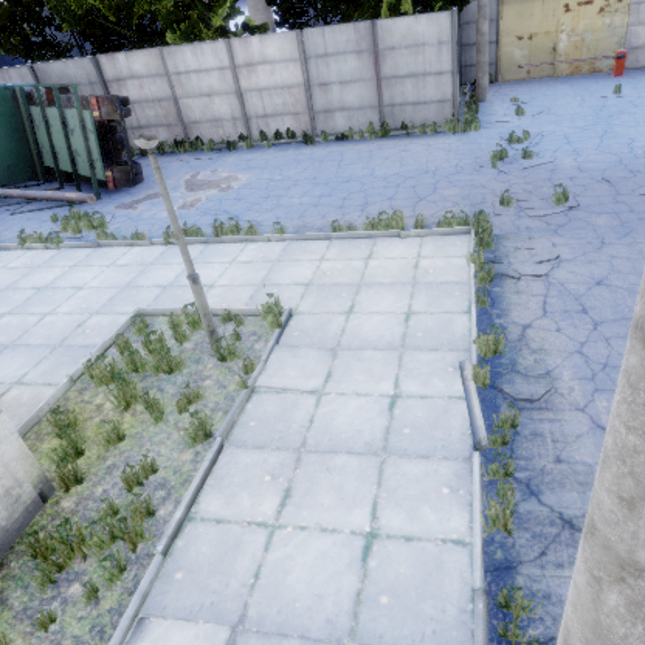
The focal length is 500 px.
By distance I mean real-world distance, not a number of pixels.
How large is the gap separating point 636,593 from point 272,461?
15.4ft

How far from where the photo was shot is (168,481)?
236 inches

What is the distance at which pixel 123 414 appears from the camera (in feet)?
23.5

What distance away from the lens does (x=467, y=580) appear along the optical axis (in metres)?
4.40

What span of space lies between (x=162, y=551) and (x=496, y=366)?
14.9 ft

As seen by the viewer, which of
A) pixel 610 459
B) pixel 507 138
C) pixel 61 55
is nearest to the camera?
pixel 610 459

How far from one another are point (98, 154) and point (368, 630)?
15341 millimetres

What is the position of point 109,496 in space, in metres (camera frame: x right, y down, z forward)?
(-2.41, 1.99, 5.97)

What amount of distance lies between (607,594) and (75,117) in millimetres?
17885

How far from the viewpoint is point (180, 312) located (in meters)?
9.19

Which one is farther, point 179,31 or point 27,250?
point 179,31

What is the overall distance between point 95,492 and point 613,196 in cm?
1143

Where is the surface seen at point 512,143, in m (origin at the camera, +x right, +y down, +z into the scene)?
(5.99, -5.63, 14.98)

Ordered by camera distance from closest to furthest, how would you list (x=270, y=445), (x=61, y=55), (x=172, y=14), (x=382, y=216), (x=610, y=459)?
(x=610, y=459) → (x=270, y=445) → (x=382, y=216) → (x=172, y=14) → (x=61, y=55)

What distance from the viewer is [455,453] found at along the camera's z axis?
557 cm

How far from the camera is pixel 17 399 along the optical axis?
7.89m

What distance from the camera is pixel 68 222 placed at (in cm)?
1408

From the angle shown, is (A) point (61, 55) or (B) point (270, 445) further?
(A) point (61, 55)

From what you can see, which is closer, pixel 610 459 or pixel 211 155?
pixel 610 459

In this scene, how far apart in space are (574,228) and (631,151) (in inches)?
220

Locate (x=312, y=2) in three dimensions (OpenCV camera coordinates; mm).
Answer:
(-362, -13377, 20426)

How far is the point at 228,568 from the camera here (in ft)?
16.2

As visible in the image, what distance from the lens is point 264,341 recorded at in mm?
8094
